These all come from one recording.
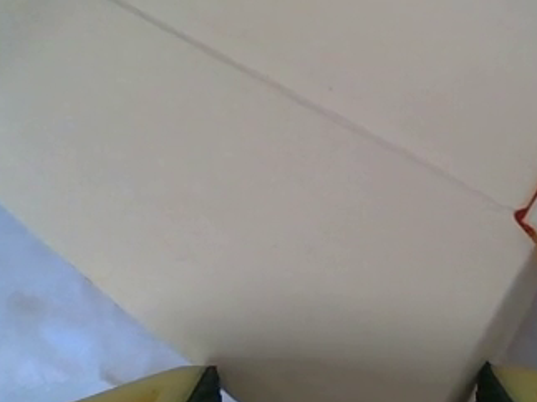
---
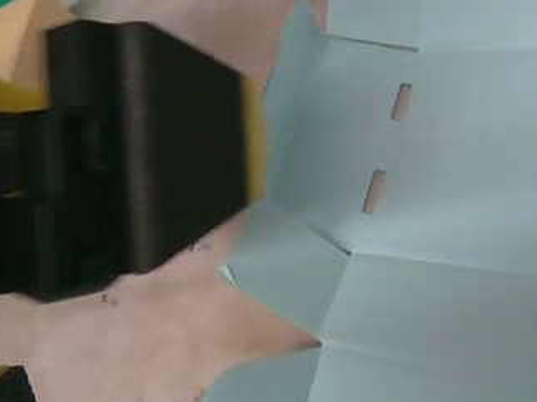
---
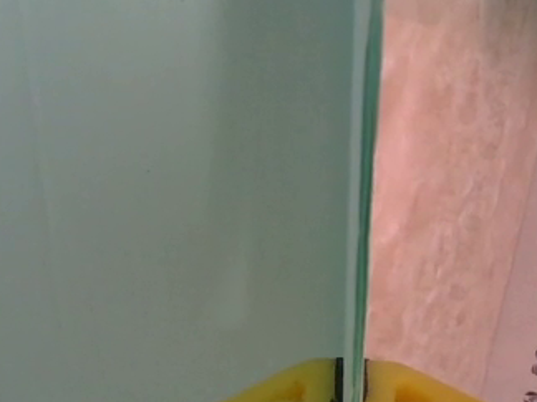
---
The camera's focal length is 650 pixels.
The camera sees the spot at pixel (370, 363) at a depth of 0.09 metres.
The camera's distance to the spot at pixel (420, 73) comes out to 0.30 metres.
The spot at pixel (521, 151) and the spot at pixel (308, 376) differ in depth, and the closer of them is the spot at pixel (308, 376).
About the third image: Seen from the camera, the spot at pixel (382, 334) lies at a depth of 0.34 metres.
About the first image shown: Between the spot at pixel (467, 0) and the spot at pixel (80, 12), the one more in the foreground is the spot at pixel (467, 0).
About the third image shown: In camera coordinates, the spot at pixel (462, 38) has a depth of 0.33 metres.
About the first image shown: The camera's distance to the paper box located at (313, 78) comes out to 0.10 metres.
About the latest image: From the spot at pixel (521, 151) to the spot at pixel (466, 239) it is 0.09 metres.
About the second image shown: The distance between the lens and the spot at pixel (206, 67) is 0.17 metres.
